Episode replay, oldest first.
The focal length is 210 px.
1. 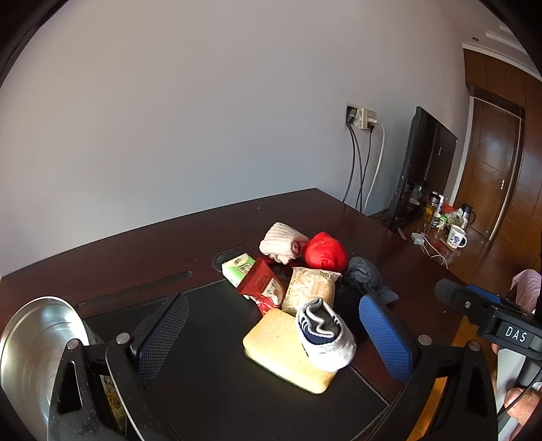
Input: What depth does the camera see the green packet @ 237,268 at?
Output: Roughly 317 millimeters.
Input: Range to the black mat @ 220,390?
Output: Approximately 179 millimeters.
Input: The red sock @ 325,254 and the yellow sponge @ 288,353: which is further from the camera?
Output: The red sock, it's more distant.
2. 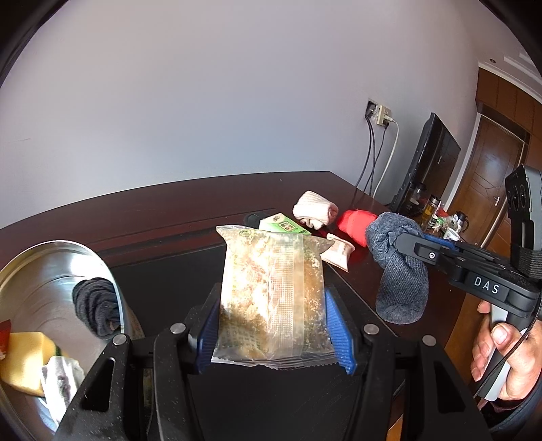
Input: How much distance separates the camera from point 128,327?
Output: Its depth is about 120 millimeters.
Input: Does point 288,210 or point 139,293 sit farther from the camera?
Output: That would be point 288,210.
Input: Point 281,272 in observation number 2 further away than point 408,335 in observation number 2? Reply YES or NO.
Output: NO
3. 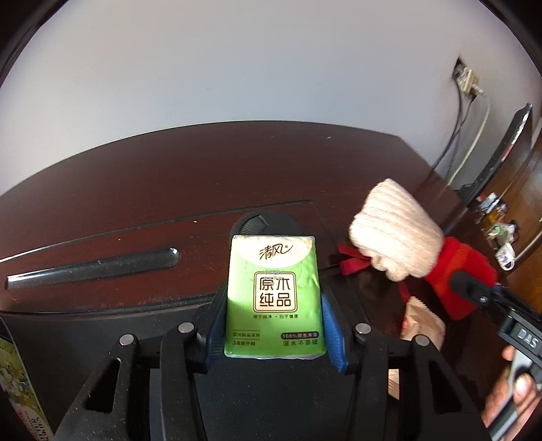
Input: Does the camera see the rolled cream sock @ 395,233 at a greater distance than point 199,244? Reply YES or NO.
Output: NO
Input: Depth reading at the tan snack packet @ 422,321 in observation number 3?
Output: Its depth is about 115 millimeters.
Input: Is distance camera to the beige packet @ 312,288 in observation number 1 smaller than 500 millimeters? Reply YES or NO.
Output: YES
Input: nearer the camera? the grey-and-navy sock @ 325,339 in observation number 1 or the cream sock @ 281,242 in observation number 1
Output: That's the grey-and-navy sock.
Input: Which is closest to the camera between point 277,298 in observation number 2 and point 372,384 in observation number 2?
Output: Point 372,384 in observation number 2 is in front.
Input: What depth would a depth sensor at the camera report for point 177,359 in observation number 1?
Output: The depth is 205 millimeters.
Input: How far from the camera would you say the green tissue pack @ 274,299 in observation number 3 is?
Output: About 97 millimeters from the camera.
